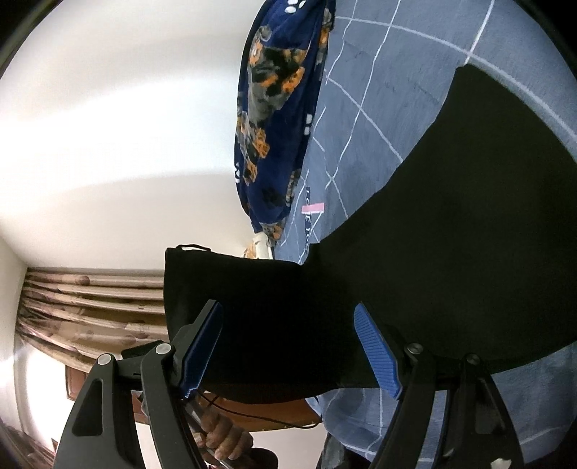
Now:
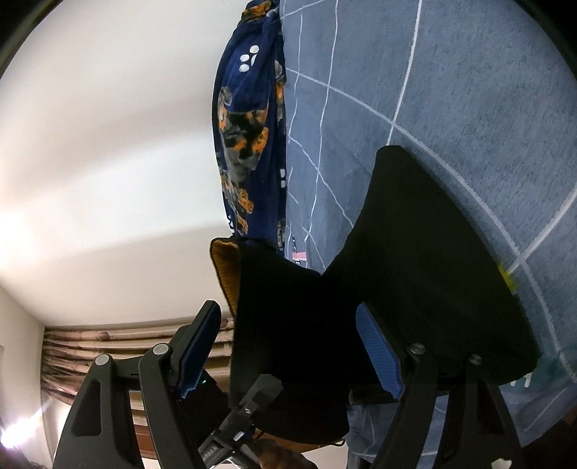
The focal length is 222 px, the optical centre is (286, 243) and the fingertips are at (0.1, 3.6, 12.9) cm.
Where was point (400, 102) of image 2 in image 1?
[478, 37]
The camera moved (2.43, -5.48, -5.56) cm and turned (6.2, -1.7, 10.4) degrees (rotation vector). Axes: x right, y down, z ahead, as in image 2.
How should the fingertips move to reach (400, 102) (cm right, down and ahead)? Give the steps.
In image 1: (478, 37)
Lens distortion: too large to triangulate
Depth: about 11.7 cm
Right of the camera: about 7.9 cm
Down from the camera: about -9.8 cm
From the fingertips = (right, down, depth) - fingertips = (7.9, -9.8, 11.7) - (0.1, 3.6, 12.9) = (7.8, -13.4, -1.2) cm
Between the fingers? no
